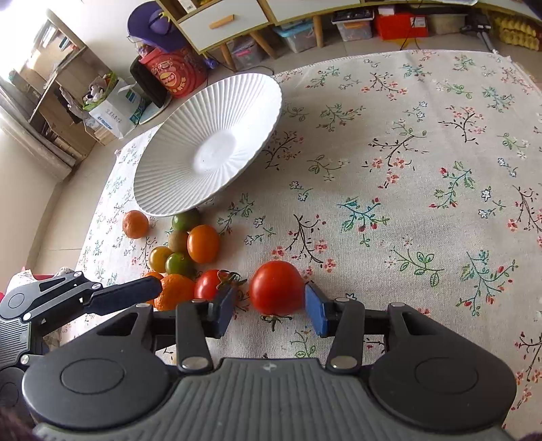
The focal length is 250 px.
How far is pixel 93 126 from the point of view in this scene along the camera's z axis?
1.337 metres

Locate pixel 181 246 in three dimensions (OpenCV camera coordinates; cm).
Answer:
(-8.3, 1.5, 22.8)

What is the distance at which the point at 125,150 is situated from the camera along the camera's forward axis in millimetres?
449

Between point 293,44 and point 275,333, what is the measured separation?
114.9 cm

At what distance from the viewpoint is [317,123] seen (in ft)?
0.803

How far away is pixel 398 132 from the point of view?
0.656 feet

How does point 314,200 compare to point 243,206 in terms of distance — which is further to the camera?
point 243,206

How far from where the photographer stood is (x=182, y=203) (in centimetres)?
22.6

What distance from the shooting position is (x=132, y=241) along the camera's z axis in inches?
11.87

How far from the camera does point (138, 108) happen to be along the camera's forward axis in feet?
4.326

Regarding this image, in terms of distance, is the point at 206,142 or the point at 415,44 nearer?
the point at 206,142

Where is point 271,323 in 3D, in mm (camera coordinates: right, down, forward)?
(2, 70, 181)

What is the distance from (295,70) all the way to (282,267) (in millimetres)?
278

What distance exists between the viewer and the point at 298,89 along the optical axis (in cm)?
27.9

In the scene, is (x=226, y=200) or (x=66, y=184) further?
(x=66, y=184)

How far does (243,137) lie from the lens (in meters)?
0.260

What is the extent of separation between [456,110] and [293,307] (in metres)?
0.242

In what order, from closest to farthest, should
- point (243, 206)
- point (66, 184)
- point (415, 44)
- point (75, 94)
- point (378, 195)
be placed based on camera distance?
point (378, 195) < point (243, 206) < point (415, 44) < point (75, 94) < point (66, 184)

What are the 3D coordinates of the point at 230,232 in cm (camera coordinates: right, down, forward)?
(-3.5, 0.2, 23.0)

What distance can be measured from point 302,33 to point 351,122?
0.957m

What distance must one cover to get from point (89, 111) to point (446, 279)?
5.765ft

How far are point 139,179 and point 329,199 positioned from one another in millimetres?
229

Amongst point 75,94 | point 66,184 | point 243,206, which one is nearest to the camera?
point 243,206
